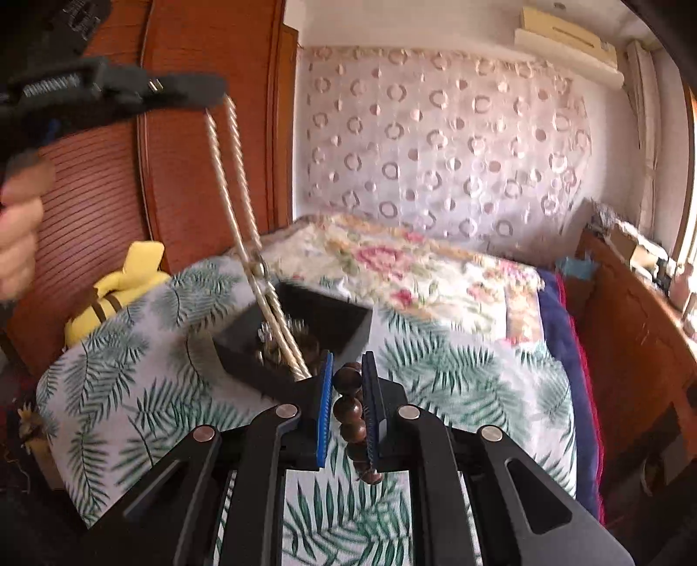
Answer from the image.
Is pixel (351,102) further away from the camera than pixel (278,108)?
Yes
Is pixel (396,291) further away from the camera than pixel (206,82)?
Yes
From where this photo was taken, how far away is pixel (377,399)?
0.086 m
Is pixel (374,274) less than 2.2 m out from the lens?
Yes
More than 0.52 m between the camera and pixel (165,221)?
Yes
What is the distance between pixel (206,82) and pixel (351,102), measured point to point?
2.161 m
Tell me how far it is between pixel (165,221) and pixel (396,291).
0.908 m
